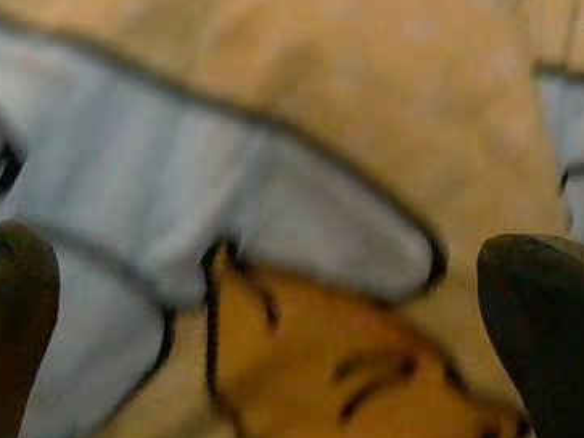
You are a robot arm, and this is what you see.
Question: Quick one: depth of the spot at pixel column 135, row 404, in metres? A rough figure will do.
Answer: Approx. 0.29 metres

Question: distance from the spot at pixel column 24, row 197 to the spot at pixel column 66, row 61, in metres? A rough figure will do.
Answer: Approx. 0.05 metres

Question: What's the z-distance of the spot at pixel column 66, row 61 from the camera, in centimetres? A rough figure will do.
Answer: Approx. 24 centimetres

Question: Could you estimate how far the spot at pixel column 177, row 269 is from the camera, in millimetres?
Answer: Approx. 269 millimetres

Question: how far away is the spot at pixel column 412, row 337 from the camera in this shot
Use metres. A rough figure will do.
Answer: Approx. 0.27 metres

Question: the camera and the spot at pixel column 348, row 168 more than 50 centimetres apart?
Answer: Nope

